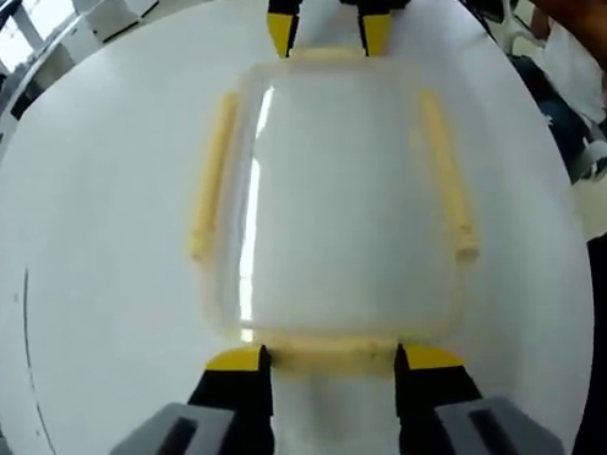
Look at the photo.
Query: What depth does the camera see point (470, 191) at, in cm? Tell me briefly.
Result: The z-distance from the camera to point (470, 191) is 13.9 cm.
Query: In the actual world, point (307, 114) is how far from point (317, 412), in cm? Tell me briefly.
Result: The vector from point (307, 114) to point (317, 412) has a length of 18.4 cm.
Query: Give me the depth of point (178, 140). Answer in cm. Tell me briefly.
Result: Point (178, 140) appears at a camera distance of 17.7 cm.
